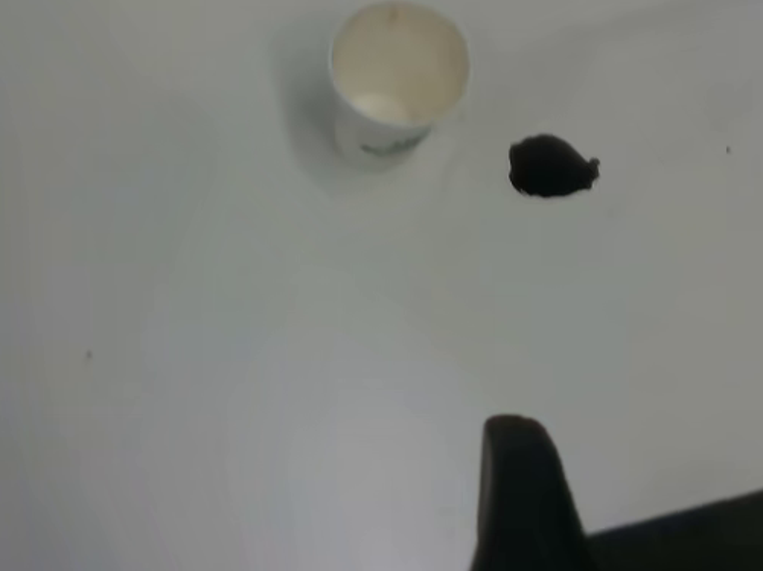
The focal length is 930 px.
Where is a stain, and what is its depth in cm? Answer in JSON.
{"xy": [547, 168], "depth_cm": 68.6}
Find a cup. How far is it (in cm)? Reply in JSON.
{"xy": [399, 55], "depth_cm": 60.2}
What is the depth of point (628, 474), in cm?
63.5
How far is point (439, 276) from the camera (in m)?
0.657
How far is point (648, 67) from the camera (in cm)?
71.6
